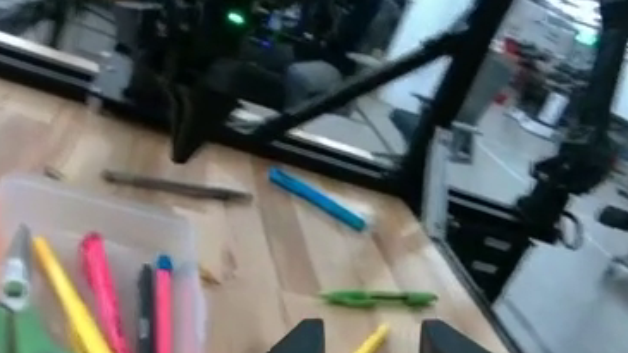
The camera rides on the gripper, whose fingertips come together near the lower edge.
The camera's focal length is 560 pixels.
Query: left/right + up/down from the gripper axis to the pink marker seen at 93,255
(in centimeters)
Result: 16.9 centimeters left / 7.4 centimeters down
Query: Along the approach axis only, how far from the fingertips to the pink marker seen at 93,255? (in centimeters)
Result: 25.2 centimeters
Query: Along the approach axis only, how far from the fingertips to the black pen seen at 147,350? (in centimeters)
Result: 18.7 centimeters
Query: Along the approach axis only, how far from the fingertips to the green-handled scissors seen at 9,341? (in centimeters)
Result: 15.6 centimeters
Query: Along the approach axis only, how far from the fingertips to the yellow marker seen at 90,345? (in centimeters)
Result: 17.0 centimeters
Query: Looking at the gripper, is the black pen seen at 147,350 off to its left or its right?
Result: left
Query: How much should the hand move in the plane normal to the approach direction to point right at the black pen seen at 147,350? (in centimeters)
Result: 11.6 centimeters left / 10.8 centimeters down
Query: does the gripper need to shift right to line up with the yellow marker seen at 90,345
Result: nope
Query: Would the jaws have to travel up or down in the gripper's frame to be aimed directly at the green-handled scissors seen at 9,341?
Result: down
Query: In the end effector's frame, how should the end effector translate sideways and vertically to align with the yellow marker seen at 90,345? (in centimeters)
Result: 14.1 centimeters left / 9.5 centimeters down
